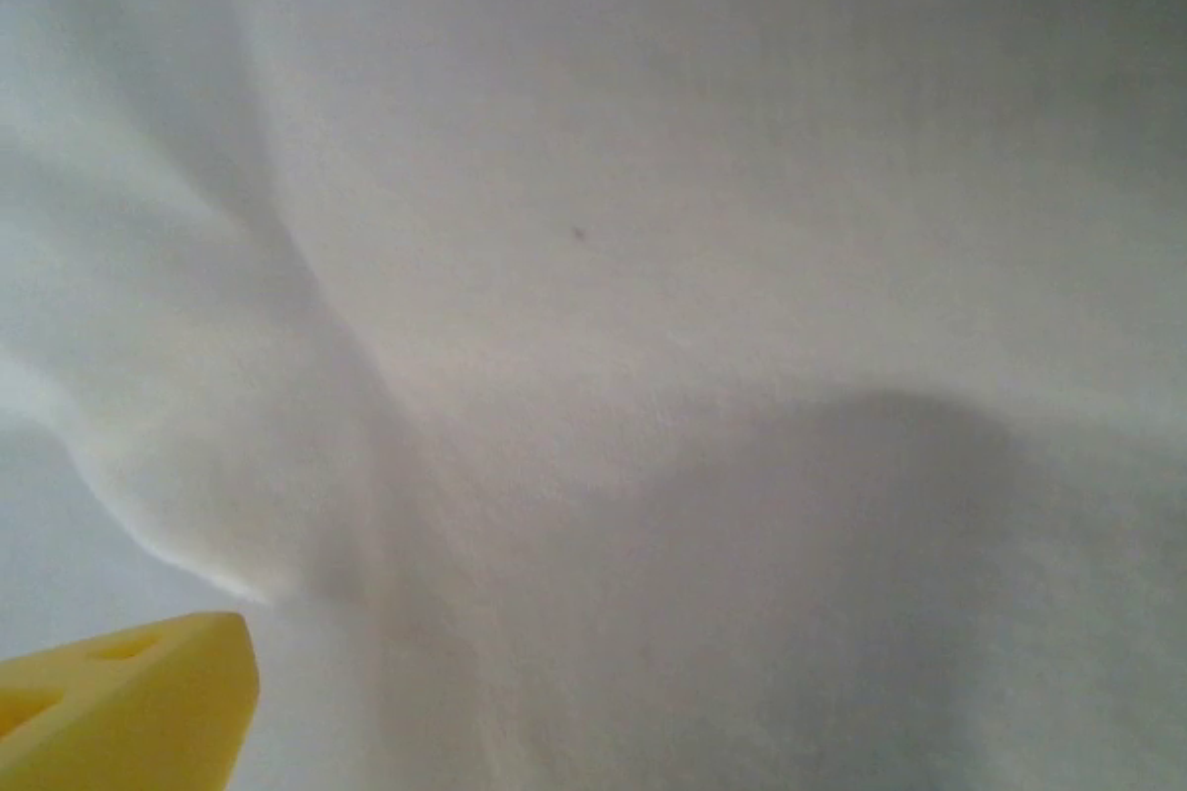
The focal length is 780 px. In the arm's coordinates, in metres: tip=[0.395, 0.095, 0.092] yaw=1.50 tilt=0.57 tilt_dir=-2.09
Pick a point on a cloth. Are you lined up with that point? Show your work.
Cloth: at (697, 291)
Going straight down, the gripper lands at: (827, 436)
Error right in the image ≈ -0.028 m
Error up in the image ≈ 0.029 m
Image right, in the arm's axes = (cos(yaw), sin(yaw)) = (cos(1.50), sin(1.50)) = (0.071, 0.997)
Image up, in the arm's axes = (-sin(yaw), cos(yaw)) = (-0.997, 0.071)
Move = error right × image right + error up × image up = -0.028 × (0.071, 0.997) + 0.029 × (-0.997, 0.071) = (-0.031, -0.026) m
Target = tip + move = (0.395, 0.095) + (-0.031, -0.026) = (0.364, 0.069) m
Length of the move = √((-0.031)² + (-0.026)²) = 0.040 m
Lined up (within 0.02 m)? 0.040 ≥ 0.02, so no
